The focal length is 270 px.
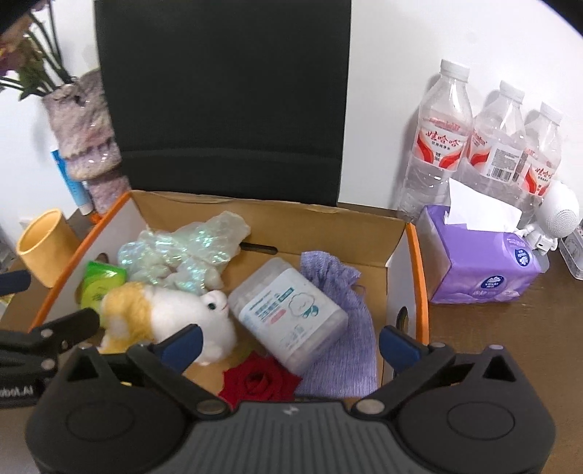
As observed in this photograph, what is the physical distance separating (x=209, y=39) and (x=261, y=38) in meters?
0.044

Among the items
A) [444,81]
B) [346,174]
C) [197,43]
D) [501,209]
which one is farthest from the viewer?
[346,174]

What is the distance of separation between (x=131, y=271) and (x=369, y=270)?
0.823 feet

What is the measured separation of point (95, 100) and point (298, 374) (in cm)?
38.7

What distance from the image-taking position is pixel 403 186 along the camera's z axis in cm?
31.5

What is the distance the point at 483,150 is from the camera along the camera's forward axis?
0.234m

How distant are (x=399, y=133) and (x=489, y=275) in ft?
0.666

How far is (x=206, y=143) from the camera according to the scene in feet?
0.758

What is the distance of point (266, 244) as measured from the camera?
309mm

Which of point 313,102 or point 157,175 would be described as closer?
point 313,102

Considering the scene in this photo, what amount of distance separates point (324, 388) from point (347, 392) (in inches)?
0.73

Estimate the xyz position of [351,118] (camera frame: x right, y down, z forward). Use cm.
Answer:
(7.4, -18.1, 30.0)

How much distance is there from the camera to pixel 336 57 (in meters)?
0.151

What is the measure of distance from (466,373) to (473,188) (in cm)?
27.8

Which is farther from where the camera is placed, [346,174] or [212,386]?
[346,174]

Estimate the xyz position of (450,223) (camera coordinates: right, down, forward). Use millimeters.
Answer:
(163, -41, 242)

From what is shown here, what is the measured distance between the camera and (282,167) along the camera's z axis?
0.236m

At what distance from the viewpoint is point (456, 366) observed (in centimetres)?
7.5

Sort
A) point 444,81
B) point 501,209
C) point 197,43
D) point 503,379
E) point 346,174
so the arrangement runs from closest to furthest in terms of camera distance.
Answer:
point 503,379, point 197,43, point 444,81, point 501,209, point 346,174

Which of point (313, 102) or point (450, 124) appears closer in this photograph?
point (313, 102)

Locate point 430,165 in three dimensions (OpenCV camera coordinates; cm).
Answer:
(15.6, -10.9, 26.1)

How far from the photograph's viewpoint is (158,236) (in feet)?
0.850

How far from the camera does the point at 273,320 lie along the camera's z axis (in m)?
0.204
